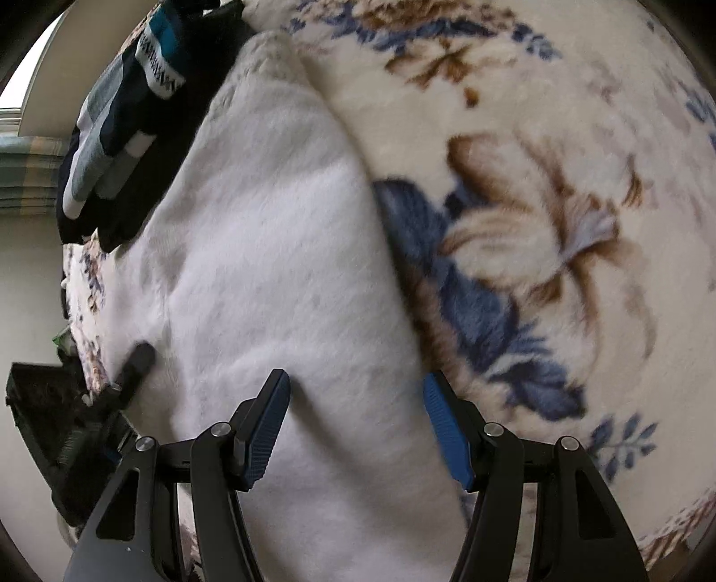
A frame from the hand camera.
The point at (235, 354) has a depth from the camera of 0.174 metres.
The depth of the point at (574, 334) is 0.124 metres.
When the point at (324, 169) and the point at (582, 348) are compared by distance to the camera, the closer is the point at (582, 348).
distance from the point at (324, 169) to the point at (370, 264) is roughly 0.071 metres
In camera coordinates, the point at (338, 169) has a depth of 0.159 metres.
From the look of it, the point at (297, 324) is 0.159 metres from the camera.
The estimated depth of the point at (370, 264) from the camera is 0.155 metres.
